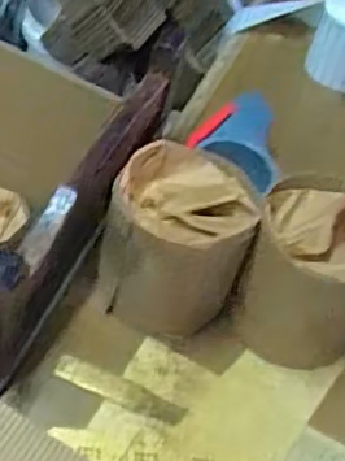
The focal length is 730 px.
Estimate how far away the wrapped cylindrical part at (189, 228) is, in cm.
58.6
